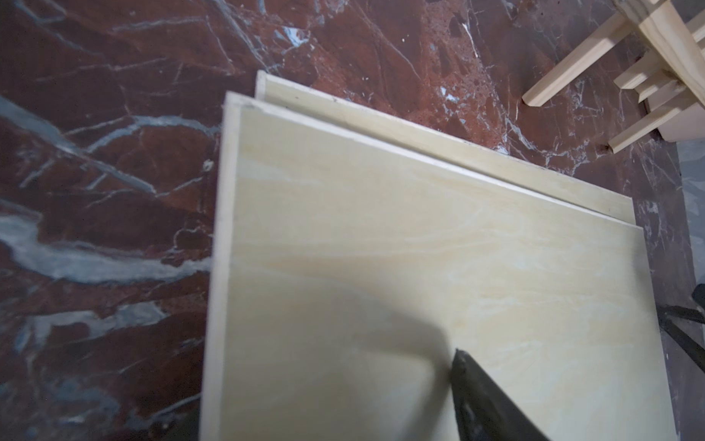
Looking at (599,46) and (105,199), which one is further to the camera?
(599,46)

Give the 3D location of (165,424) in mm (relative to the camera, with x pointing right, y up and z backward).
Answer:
(-67, -68, -92)

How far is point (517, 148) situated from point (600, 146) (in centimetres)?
18.4

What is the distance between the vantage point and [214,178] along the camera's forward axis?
109 millimetres

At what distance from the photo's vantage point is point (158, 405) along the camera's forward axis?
9.2 cm

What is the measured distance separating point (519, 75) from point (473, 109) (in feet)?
0.286

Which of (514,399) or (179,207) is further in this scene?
(514,399)

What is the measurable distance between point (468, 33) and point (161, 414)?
0.289 m

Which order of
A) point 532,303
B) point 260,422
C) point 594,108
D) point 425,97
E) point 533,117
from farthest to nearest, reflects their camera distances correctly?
point 594,108 → point 533,117 → point 425,97 → point 532,303 → point 260,422

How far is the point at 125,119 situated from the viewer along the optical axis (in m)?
0.097

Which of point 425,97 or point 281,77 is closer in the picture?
point 281,77

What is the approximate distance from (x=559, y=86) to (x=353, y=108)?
0.668 ft

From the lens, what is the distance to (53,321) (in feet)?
0.270

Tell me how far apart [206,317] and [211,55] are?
4.14 inches

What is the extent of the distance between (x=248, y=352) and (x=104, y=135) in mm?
90

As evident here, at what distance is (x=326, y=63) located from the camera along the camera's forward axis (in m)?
0.142

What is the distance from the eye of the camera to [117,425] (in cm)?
8.6

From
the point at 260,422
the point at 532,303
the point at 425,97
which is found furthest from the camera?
the point at 425,97

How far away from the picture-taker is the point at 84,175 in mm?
90

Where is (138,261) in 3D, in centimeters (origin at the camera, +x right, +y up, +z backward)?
(-7.8, -1.4, -9.4)

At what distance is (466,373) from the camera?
0.082 m

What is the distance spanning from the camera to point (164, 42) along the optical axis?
10.6cm

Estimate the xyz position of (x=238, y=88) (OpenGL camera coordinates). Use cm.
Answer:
(-5.2, 5.6, -11.8)
